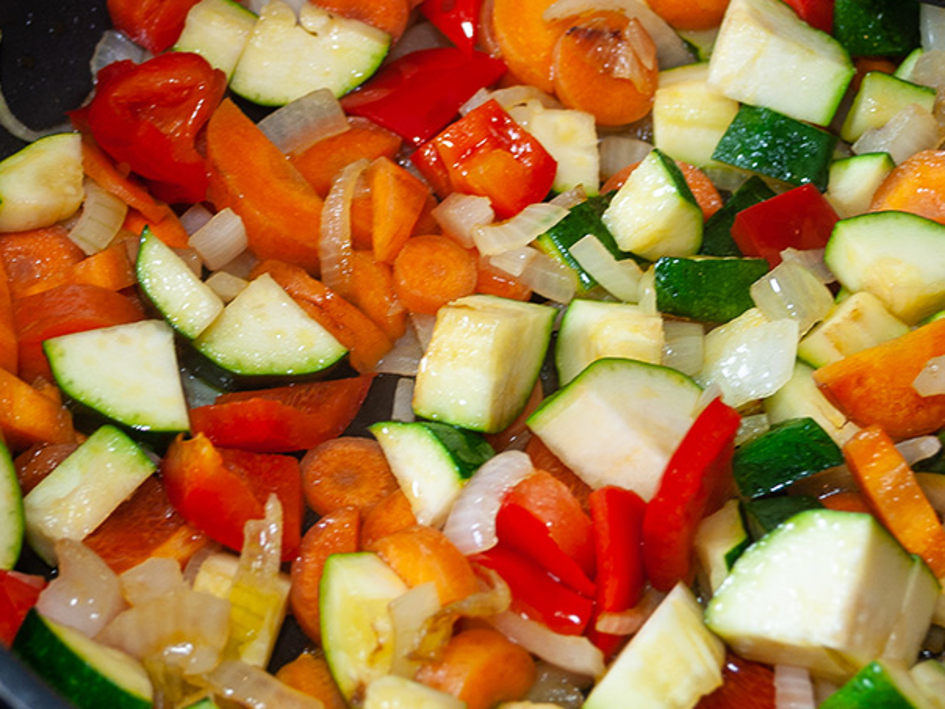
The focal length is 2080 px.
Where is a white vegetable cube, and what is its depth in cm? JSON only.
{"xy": [776, 58], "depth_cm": 46.8}
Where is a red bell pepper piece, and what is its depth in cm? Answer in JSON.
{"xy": [689, 495], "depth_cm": 40.6}
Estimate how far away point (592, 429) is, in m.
0.418
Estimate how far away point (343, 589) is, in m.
0.401
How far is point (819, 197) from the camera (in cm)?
45.5
